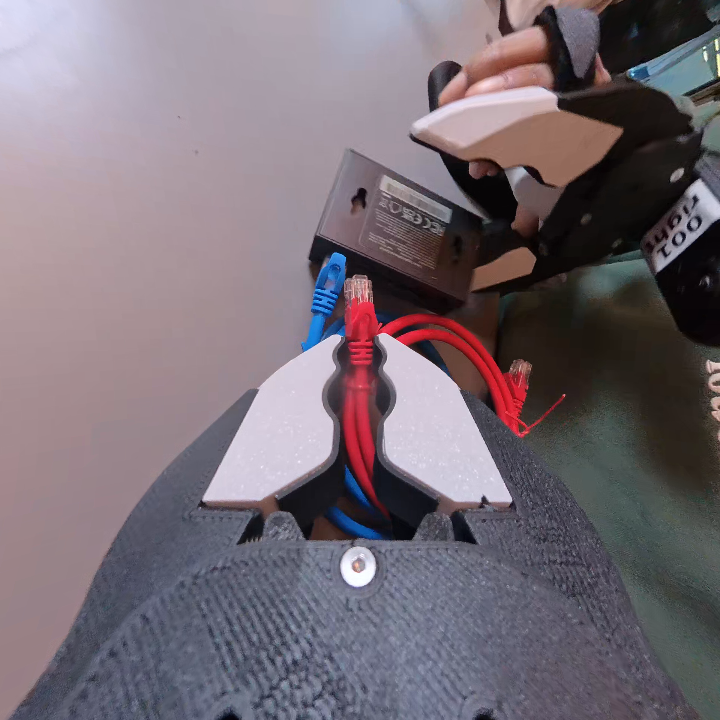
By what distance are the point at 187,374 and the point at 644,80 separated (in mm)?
5724

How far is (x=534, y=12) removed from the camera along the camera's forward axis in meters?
0.70

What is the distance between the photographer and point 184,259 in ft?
0.39

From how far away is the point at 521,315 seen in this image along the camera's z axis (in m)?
0.27

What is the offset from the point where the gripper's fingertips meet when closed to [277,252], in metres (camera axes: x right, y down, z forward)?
(-0.040, -0.043, 0.004)

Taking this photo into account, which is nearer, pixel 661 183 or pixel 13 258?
pixel 13 258

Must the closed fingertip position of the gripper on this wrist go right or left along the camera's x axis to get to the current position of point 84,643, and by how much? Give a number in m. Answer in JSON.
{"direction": "left", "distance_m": 0.040}

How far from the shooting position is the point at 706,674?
151 mm

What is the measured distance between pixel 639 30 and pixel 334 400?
131.1 cm

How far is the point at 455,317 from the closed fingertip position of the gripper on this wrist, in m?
0.13

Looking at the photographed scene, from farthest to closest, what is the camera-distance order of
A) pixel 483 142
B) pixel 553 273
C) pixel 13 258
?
1. pixel 553 273
2. pixel 483 142
3. pixel 13 258

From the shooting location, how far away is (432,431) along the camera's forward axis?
80mm

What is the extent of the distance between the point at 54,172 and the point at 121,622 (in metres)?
0.13

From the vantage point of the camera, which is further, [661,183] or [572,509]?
[661,183]

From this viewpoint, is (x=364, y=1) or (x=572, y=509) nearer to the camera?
(x=572, y=509)

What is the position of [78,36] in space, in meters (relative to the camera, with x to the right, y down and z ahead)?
(-0.102, -0.117, 0.109)

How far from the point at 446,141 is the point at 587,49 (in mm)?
71

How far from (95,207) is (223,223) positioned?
4.3cm

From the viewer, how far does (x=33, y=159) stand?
0.10m

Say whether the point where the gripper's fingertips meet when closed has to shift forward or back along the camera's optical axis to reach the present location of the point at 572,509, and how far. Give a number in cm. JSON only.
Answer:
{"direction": "back", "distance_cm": 8.2}

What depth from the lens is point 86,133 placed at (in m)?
0.11

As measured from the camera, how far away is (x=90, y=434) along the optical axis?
0.09 metres

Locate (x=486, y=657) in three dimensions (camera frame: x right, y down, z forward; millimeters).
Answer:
(17, 40, 41)

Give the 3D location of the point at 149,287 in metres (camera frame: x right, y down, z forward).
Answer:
(-0.077, -0.027, 0.111)

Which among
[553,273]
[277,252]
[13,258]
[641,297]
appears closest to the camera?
[13,258]

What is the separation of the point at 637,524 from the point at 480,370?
129 millimetres

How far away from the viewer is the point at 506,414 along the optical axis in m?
0.19
